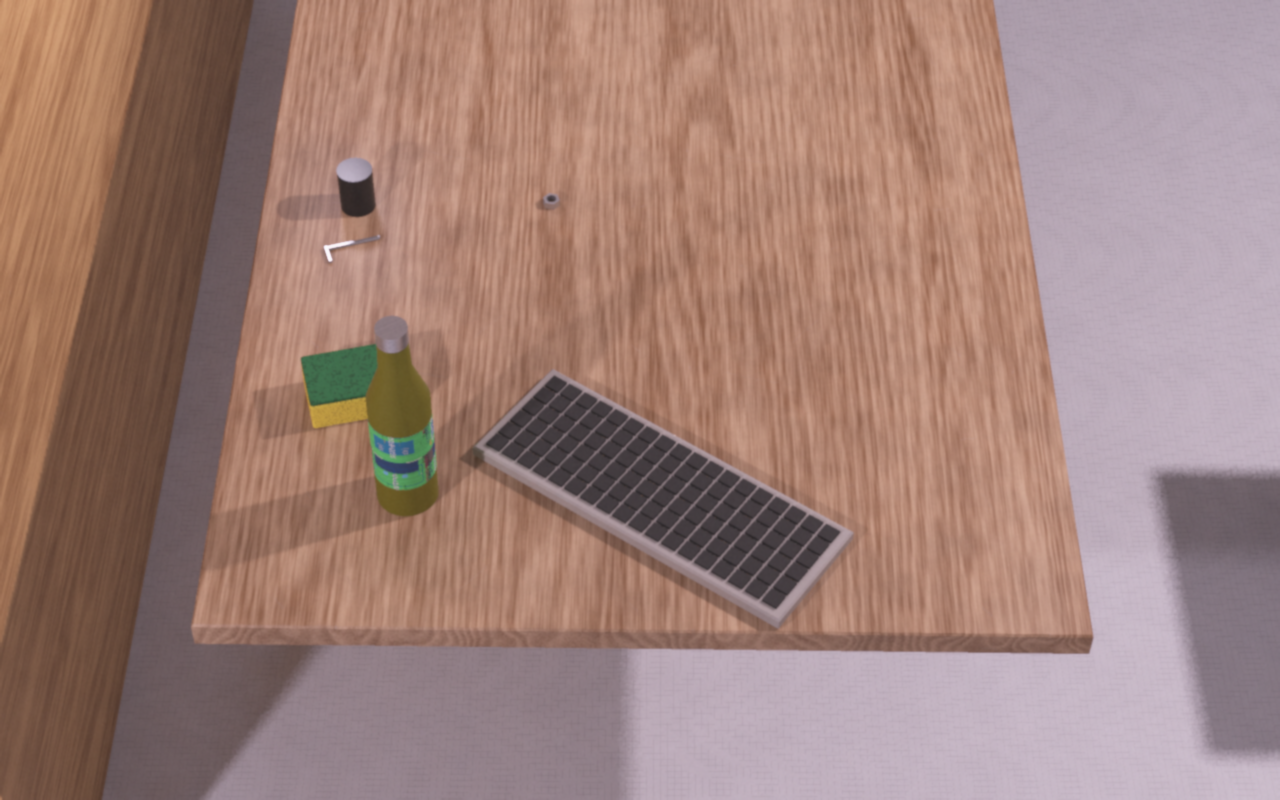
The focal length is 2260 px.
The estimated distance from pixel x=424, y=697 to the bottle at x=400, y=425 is 0.8 m.
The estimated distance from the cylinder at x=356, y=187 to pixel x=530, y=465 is 0.4 m.
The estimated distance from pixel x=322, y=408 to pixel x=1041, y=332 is 0.7 m.
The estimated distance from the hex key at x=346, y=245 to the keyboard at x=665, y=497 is 0.5 m.
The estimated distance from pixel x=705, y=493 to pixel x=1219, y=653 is 1.0 m.
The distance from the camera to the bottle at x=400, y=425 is 2.1 m.
